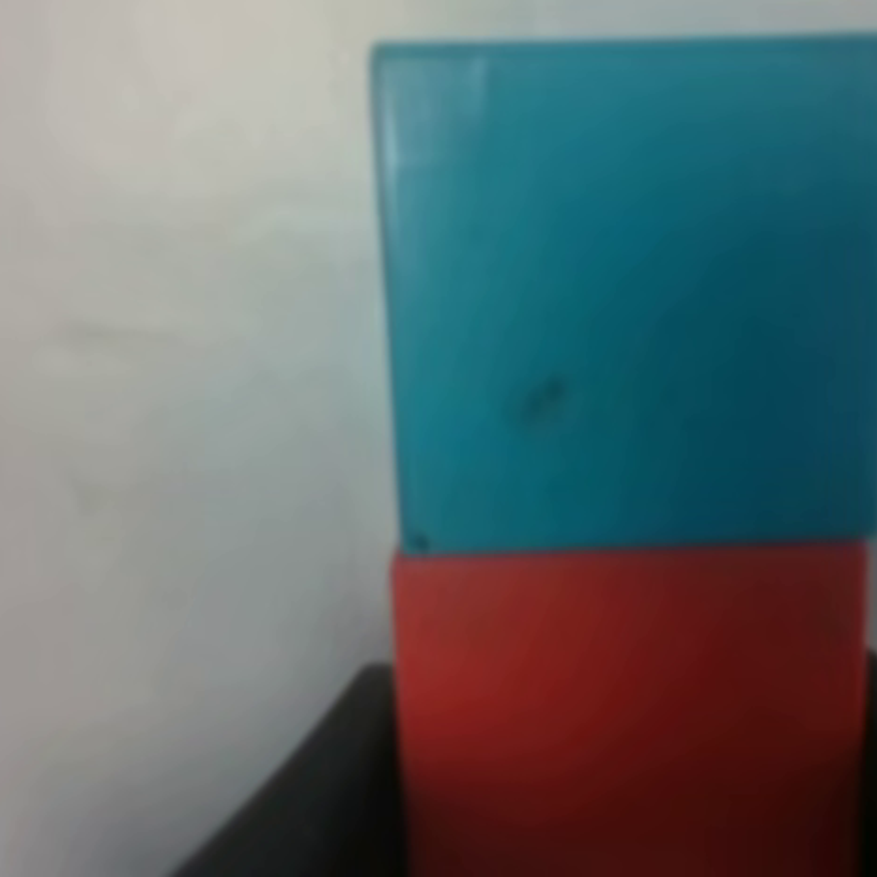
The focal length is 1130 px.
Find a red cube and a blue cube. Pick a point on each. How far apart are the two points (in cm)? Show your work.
Red cube: pixel (631, 708), depth ≈ 9.6 cm
Blue cube: pixel (631, 286), depth ≈ 8.7 cm
Gap across the image ≈ 3.5 cm
Depth gap = 9.6 − 8.7 = 0.9 cm
Total distance = √(gap across the image² + depth gap²) = √(3.5² + 0.9²) = 3.6 cm
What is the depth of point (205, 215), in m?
0.125
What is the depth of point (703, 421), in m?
0.091
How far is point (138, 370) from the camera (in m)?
0.128
